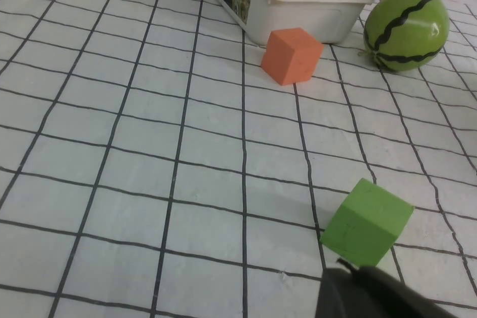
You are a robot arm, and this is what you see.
Estimate the orange cube at (291, 56)'s real width, not how big it looks in the image. Round it. Tell me briefly. -> 5 centimeters
From the camera, how far is the green cube at (367, 222)? Round it. Tell me briefly. -> Roughly 25 centimeters.
